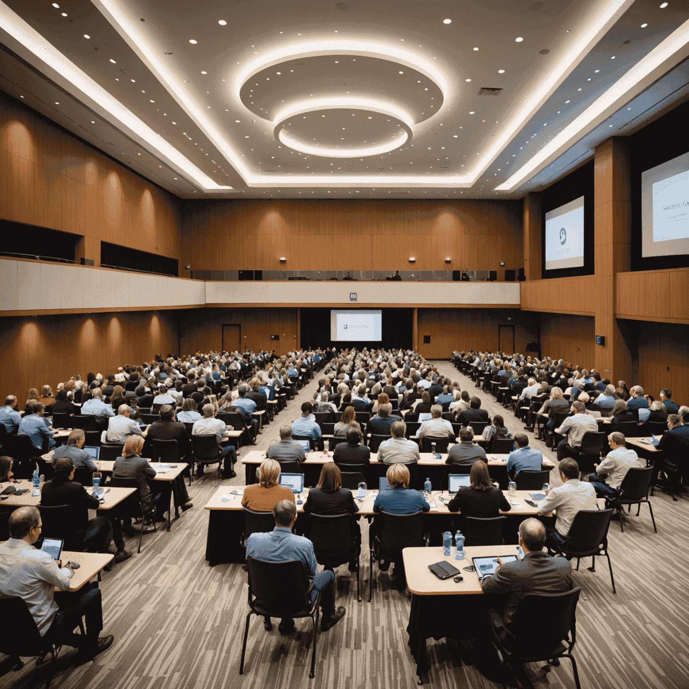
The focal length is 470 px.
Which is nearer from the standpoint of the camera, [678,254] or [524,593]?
[524,593]

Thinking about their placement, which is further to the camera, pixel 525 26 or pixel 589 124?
pixel 589 124

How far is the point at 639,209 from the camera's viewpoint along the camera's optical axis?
47.2 feet

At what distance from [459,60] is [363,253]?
45.3 feet

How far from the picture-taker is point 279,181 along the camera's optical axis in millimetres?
22328

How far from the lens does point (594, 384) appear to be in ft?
38.5

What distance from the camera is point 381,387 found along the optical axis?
37.4 ft

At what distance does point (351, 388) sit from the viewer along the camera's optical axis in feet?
39.5

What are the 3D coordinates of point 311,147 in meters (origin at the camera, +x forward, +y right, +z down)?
(18.22, -1.29, -7.63)

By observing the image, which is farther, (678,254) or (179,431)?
(678,254)

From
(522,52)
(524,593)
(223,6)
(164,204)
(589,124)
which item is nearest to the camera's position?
(524,593)

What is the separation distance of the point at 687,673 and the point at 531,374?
1137cm

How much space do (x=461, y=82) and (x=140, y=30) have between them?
789 centimetres

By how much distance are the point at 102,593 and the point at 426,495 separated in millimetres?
3444

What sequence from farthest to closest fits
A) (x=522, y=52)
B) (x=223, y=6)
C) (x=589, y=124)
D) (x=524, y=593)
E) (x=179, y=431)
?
(x=589, y=124) > (x=522, y=52) > (x=223, y=6) > (x=179, y=431) > (x=524, y=593)

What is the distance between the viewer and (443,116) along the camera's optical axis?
14805 mm

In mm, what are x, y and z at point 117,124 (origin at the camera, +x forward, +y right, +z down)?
(14164, -6840, -6637)

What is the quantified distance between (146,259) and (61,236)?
6157 mm

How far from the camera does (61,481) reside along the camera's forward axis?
4520 millimetres

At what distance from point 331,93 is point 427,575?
13233 mm

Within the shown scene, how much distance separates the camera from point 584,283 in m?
16.7

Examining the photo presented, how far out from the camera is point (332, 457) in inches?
256

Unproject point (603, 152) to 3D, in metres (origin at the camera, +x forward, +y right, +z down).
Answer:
(15.10, 8.30, -6.17)
